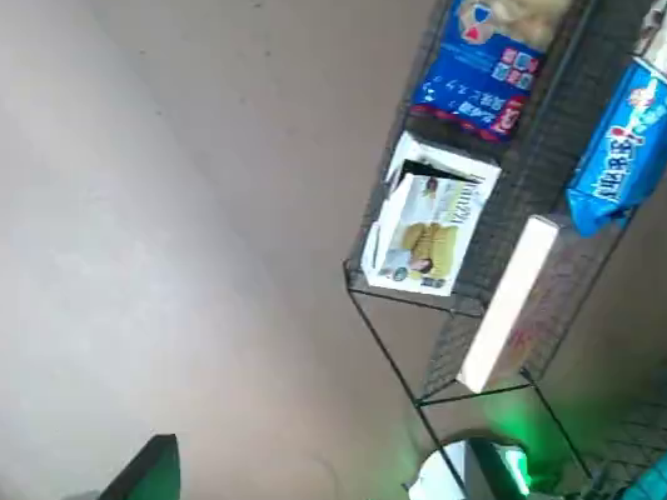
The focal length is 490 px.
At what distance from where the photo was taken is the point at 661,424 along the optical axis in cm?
71.3

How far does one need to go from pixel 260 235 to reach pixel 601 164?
0.355 meters

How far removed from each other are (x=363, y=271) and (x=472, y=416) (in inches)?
11.60

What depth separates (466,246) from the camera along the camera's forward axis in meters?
0.518

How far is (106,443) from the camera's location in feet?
2.232

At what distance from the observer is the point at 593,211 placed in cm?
34.1

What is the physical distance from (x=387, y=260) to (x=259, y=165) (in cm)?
17.0

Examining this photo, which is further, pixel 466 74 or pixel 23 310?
pixel 23 310

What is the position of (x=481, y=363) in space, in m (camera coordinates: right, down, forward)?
(0.122, 0.094, 0.392)

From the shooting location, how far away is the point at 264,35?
1.553 ft

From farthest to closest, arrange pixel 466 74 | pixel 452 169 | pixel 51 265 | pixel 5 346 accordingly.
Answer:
pixel 5 346
pixel 51 265
pixel 452 169
pixel 466 74

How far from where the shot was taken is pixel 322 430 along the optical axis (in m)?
0.687

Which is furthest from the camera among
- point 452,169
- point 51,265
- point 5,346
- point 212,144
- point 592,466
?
point 592,466

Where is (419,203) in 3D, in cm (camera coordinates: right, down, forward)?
(8.5, -4.6, 47.6)

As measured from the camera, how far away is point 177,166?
1.712 feet

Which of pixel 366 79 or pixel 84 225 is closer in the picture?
pixel 366 79

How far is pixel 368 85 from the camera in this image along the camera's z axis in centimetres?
49.5

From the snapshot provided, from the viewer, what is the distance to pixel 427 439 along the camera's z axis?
70.4cm

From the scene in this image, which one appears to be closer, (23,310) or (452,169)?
(452,169)

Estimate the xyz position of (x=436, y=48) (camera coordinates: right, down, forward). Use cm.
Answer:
(10.2, -19.9, 48.1)

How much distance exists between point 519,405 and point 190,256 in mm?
501

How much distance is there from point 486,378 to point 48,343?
526mm

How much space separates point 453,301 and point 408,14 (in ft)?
1.080
